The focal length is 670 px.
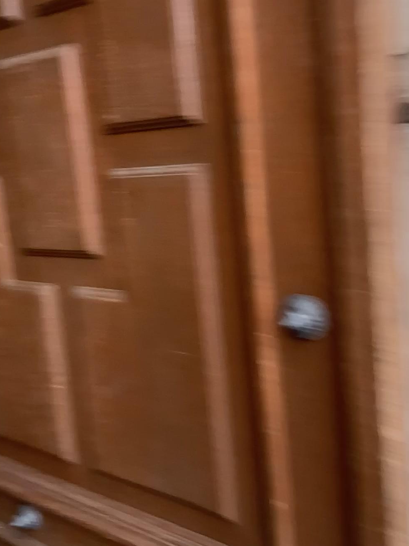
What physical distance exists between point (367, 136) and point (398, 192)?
94 millimetres

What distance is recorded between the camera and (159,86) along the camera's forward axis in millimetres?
1017

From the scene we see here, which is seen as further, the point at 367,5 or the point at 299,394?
the point at 299,394

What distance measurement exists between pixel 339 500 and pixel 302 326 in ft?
0.86

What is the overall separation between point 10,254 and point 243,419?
2.02ft

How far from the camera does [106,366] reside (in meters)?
1.24

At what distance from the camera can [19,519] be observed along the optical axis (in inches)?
60.5

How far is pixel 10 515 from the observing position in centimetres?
157

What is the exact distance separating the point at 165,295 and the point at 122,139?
0.27 m

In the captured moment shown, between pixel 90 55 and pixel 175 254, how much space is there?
369 millimetres

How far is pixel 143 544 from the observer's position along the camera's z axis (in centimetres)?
124

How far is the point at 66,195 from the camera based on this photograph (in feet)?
4.00

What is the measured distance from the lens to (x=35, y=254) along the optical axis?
4.36 ft

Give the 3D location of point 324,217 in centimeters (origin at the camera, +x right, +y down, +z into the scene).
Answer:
(16, -7, 89)

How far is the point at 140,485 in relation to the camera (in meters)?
1.25

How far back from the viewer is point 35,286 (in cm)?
134

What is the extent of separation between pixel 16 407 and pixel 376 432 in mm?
879

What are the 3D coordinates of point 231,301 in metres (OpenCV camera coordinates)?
(0.04, 0.04, 1.03)

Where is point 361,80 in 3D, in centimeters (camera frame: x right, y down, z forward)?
(18, -22, 77)
